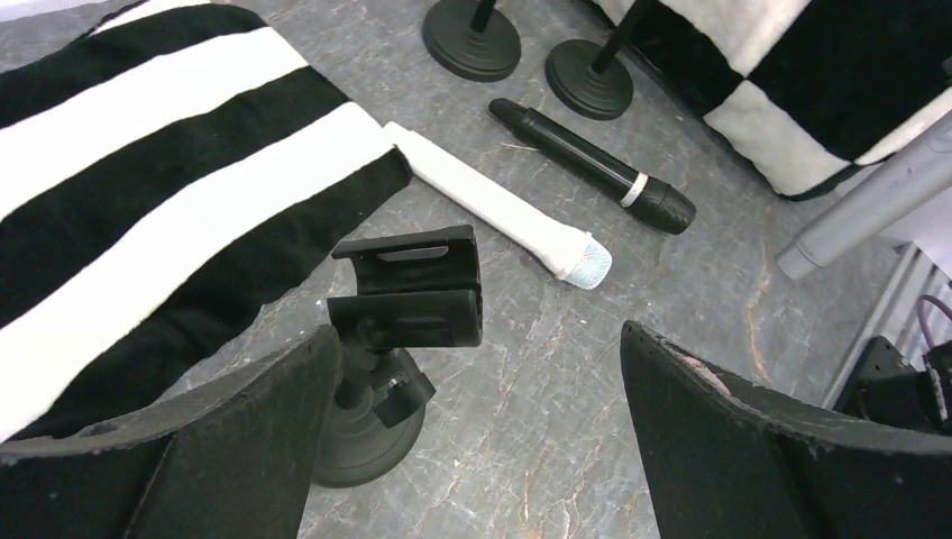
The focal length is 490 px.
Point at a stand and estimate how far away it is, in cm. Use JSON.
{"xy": [470, 39], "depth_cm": 51.6}
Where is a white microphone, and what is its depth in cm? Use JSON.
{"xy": [573, 255], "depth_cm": 41.5}
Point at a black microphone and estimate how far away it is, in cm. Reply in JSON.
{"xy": [649, 199], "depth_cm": 48.2}
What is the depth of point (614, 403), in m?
0.417
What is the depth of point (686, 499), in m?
0.100
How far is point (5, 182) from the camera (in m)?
0.303
